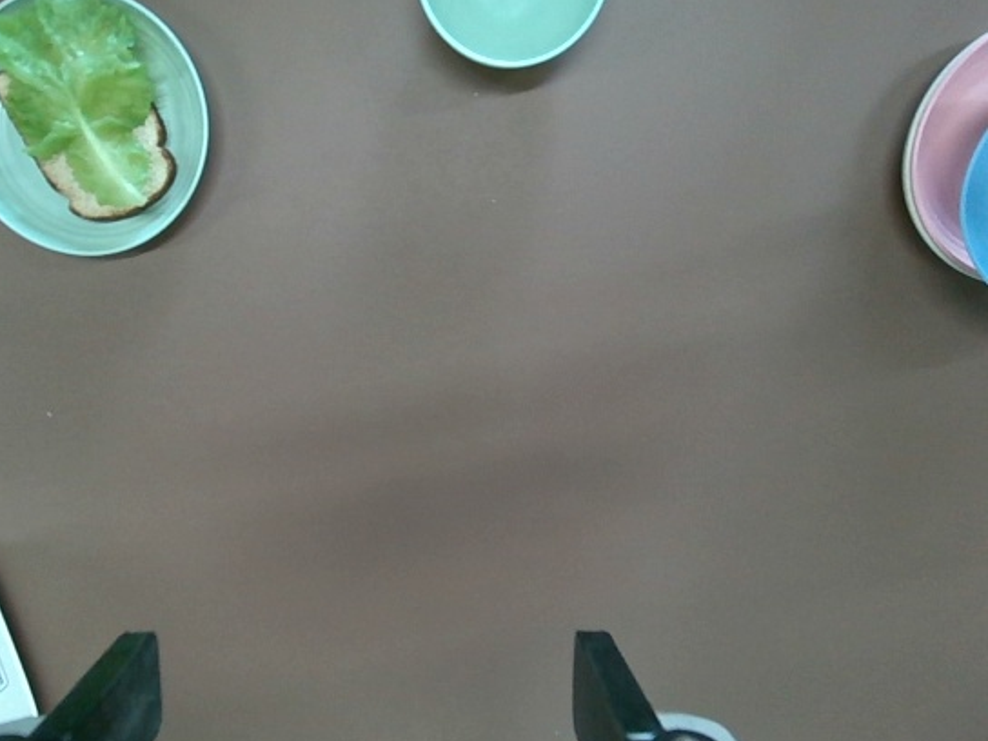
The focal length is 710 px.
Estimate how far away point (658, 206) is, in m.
0.556
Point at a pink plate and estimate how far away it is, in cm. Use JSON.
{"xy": [948, 124], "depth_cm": 53.0}
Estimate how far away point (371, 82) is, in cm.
54.6
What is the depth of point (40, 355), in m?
0.596
